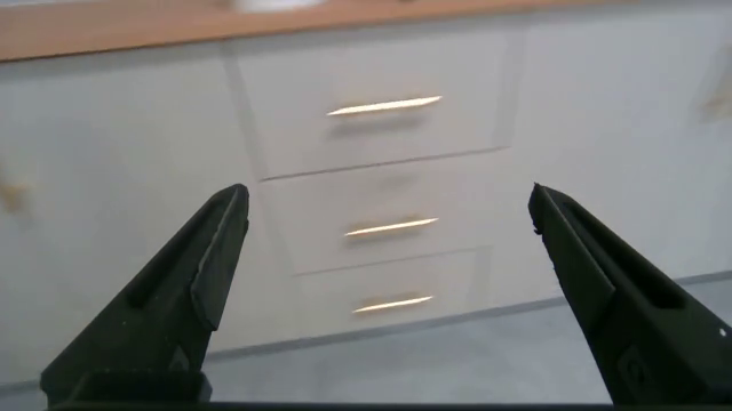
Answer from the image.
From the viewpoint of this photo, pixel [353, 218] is 25.6 inches away.
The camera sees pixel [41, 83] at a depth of 18.1 inches.
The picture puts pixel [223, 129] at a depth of 20.8 inches.
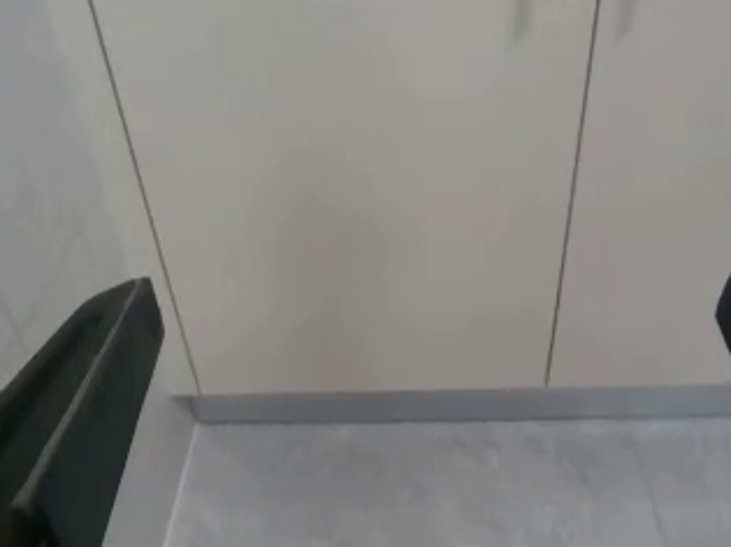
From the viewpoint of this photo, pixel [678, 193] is 27.5 inches away.
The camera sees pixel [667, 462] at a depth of 35.0 inches.
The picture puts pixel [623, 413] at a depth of 36.8 inches.
